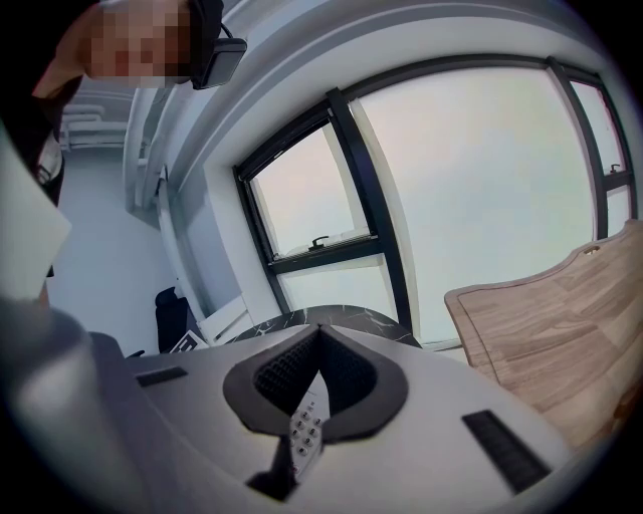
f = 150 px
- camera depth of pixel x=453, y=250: 0.669 m.
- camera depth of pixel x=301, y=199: 0.994 m.
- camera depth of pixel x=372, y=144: 0.707 m.
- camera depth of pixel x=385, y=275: 0.873 m.
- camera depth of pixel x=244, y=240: 1.084 m.
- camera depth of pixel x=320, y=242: 1.020 m.
